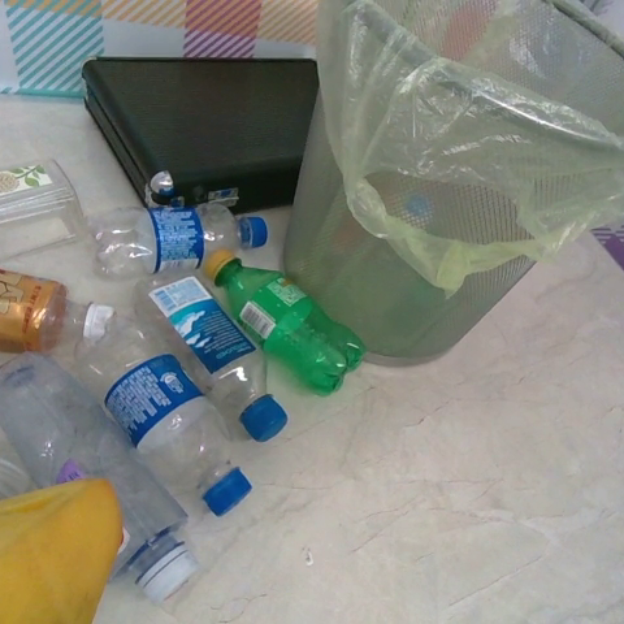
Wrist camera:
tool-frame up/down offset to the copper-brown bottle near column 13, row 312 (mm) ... down by 79
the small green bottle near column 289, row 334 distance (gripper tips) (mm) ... 335
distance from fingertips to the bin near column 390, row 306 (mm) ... 328
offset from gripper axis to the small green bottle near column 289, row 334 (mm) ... left by 66, down by 128
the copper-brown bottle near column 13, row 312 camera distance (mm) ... 346
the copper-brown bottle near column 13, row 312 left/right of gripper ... left
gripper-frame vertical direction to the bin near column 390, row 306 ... down
